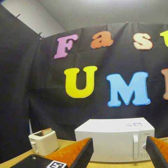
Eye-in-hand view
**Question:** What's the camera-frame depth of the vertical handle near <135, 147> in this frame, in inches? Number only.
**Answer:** 15.9

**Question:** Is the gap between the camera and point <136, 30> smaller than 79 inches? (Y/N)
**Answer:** Y.

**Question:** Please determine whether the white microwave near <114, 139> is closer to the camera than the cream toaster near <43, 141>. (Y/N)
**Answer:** Y.

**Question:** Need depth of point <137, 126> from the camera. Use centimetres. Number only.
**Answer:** 45.5

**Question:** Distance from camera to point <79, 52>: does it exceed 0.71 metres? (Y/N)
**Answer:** Y.

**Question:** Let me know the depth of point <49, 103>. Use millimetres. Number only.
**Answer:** 1017

